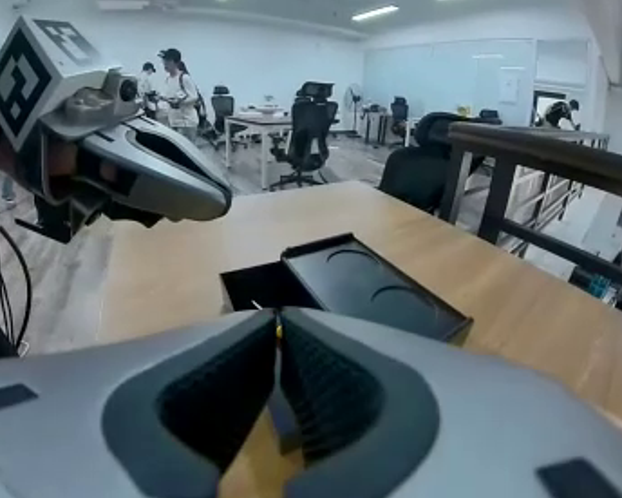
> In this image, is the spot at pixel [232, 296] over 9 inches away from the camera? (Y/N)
Y
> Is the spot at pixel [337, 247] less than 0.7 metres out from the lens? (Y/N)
Y
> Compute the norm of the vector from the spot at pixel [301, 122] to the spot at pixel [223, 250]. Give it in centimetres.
214.6 centimetres
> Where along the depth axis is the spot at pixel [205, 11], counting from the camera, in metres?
3.659 metres
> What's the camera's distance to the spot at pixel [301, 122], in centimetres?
235.0 centimetres
